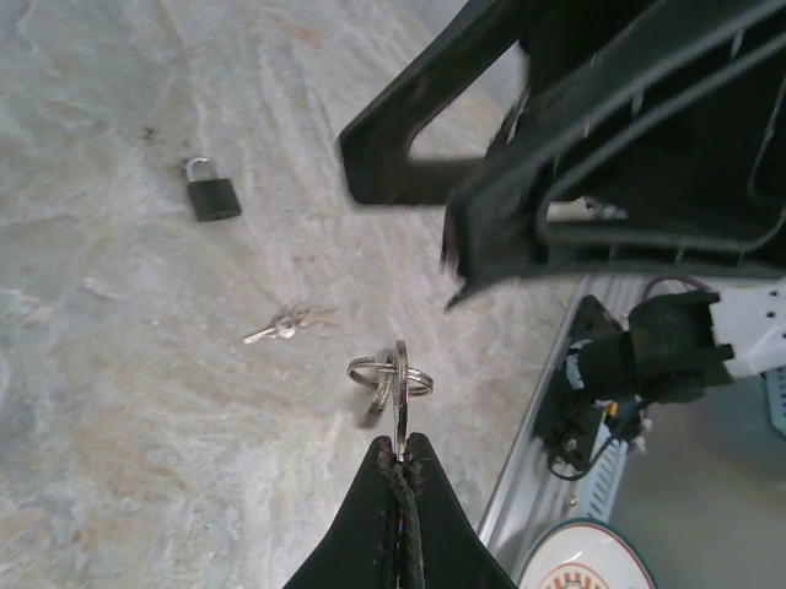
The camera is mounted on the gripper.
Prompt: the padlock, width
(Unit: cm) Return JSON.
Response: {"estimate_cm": 3.1}

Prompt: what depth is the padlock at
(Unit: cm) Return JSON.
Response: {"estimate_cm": 34.8}

